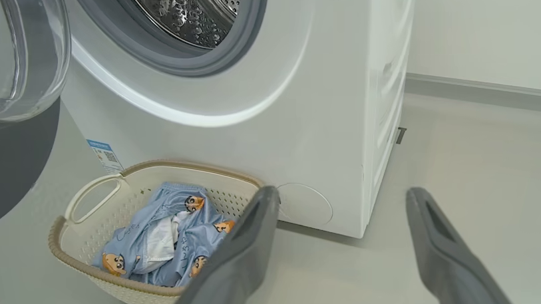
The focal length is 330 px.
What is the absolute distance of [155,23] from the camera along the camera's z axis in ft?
1.995

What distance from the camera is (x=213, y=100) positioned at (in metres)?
0.535

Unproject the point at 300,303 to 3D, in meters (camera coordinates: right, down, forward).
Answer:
(0.046, 0.243, 0.499)

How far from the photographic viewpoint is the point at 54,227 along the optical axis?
50.7 centimetres

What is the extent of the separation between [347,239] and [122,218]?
0.400 meters

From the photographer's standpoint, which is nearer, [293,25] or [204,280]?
[204,280]

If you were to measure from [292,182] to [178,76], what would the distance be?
0.779ft

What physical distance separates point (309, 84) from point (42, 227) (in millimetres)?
667

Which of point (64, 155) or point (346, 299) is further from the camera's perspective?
point (64, 155)

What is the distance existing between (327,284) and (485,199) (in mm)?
394

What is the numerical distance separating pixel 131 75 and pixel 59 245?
0.279 meters

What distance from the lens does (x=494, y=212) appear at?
58.4 centimetres

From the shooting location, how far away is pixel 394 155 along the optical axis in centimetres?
79.1

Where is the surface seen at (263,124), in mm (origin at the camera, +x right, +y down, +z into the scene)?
(-8, -40, 492)

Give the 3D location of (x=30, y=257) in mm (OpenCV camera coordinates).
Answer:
(-460, 205, 682)

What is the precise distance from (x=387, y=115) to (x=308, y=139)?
23.2 centimetres

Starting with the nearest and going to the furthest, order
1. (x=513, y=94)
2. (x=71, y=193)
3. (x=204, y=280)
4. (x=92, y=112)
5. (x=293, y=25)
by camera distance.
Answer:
(x=204, y=280) → (x=293, y=25) → (x=92, y=112) → (x=71, y=193) → (x=513, y=94)

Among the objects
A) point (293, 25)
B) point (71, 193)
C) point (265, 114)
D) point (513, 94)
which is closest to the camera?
point (293, 25)

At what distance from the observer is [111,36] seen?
564 millimetres

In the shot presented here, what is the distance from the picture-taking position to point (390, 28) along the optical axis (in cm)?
46.9

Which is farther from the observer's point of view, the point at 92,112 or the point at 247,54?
the point at 92,112

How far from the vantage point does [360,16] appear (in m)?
0.357

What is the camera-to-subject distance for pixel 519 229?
0.537 metres
